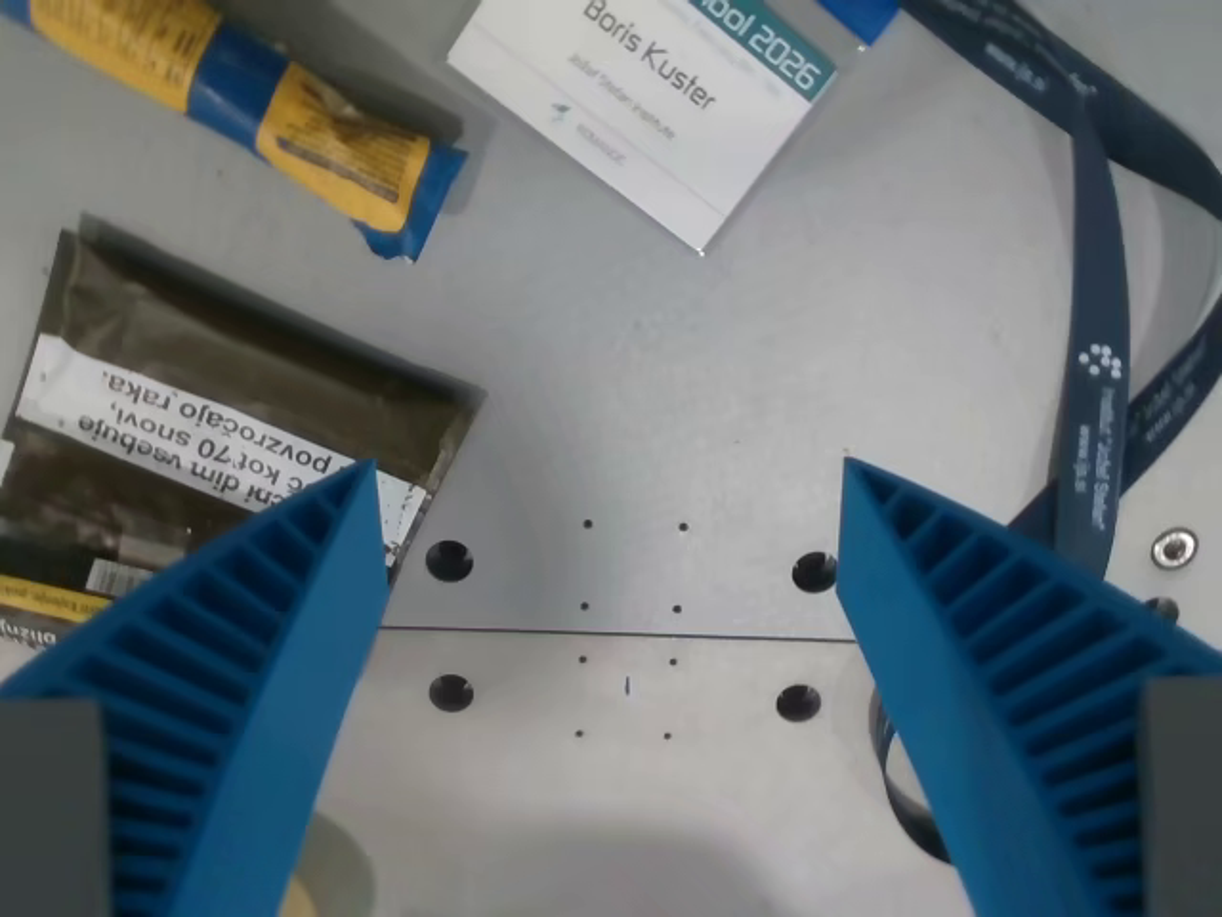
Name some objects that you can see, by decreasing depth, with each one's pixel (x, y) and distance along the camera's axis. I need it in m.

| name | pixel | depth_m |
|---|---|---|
| dark blue lanyard | [1106, 442] | 0.407 |
| white name badge | [676, 106] | 0.371 |
| blue and yellow tube | [394, 182] | 0.352 |

